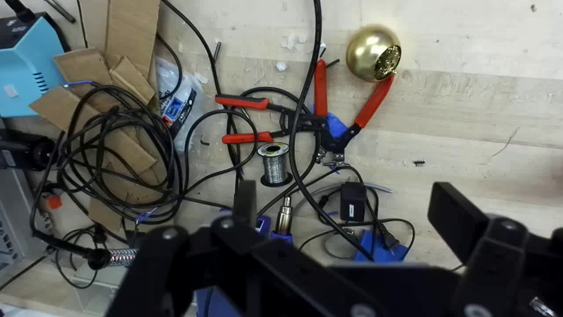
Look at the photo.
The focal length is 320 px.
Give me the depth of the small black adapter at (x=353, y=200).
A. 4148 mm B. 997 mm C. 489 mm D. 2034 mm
C.
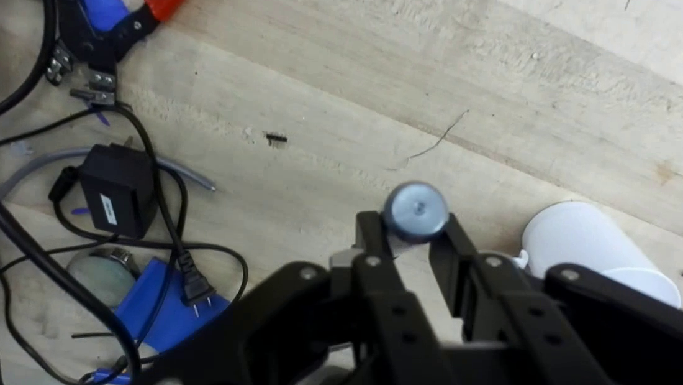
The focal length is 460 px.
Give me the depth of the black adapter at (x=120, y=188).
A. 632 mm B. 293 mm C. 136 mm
B.
